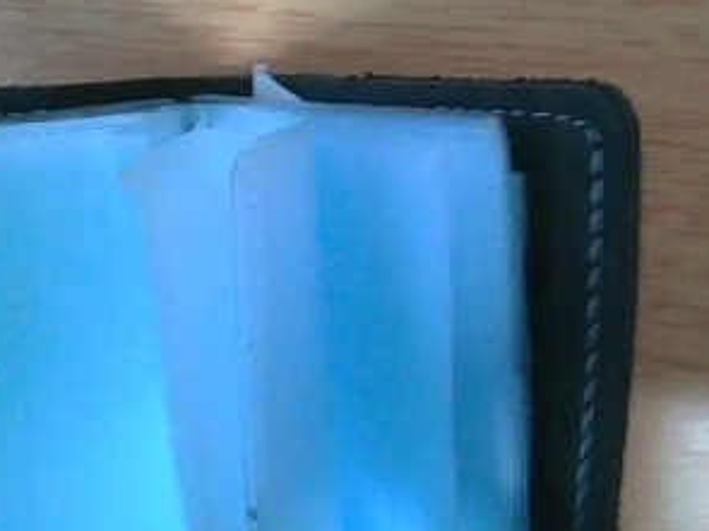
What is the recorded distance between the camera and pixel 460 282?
10.5cm

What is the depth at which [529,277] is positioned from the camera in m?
0.106

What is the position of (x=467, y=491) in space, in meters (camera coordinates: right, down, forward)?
(0.013, 0.026, 0.110)

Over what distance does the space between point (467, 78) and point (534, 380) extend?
0.143ft

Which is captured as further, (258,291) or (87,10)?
(87,10)

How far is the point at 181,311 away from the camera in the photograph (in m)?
0.116

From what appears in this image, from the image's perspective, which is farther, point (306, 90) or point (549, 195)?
point (306, 90)

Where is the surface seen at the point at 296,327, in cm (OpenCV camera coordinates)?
(-0.7, 0.7, 11.2)

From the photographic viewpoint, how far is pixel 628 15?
11.9 cm

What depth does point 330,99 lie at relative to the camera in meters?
0.133

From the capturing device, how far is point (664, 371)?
128mm

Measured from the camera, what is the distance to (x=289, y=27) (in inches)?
5.43

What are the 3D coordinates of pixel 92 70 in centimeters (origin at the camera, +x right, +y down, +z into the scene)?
(-4.1, -3.1, 15.3)

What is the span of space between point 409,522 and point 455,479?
0.010 metres

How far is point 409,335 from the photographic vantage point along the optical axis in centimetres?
11.1

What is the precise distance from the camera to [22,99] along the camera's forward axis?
14.7 cm

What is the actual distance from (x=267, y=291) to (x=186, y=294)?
0.045ft

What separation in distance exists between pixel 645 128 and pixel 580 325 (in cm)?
3.0

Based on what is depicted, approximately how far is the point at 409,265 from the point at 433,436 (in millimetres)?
21

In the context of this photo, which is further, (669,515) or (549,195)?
(669,515)

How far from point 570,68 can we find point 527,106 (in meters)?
0.016
